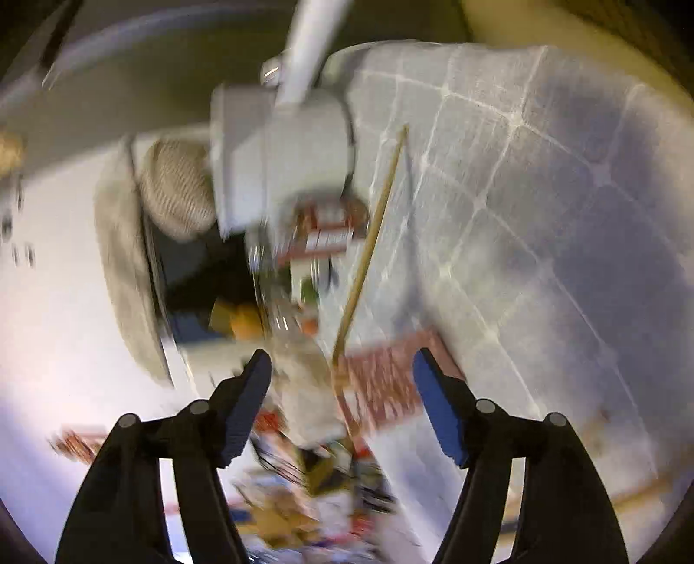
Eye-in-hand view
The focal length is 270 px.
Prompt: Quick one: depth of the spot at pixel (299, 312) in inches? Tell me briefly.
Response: Maybe 24.9 inches.

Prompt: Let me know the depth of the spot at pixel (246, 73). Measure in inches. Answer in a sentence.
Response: It's roughly 16.0 inches from the lens.

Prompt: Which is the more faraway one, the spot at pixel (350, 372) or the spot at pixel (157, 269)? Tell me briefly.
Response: Farther: the spot at pixel (157, 269)

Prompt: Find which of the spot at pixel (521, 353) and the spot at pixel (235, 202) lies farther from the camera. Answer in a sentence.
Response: The spot at pixel (235, 202) sits farther back.

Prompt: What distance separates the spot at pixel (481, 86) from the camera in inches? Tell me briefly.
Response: Roughly 5.3 inches.

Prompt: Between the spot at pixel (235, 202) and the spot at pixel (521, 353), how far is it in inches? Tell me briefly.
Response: Best guess: 13.1 inches.

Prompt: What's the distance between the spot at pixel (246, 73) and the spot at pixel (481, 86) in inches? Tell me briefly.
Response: Roughly 20.1 inches.

